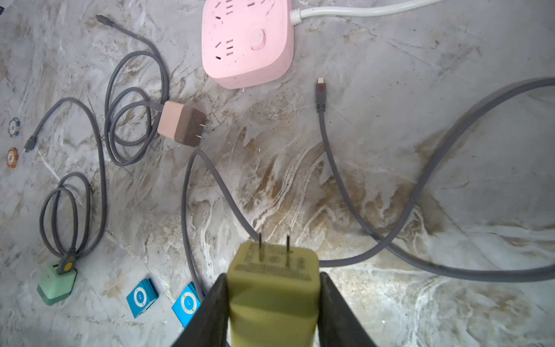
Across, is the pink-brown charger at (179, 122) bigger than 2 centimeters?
Yes
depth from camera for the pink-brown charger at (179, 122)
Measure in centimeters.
The pink-brown charger at (179, 122) sits about 21.8 centimeters away.
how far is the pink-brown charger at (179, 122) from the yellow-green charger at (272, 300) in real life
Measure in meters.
0.202 meters or so.
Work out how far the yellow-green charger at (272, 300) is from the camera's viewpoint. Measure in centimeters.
I'd say 7.7 centimeters.
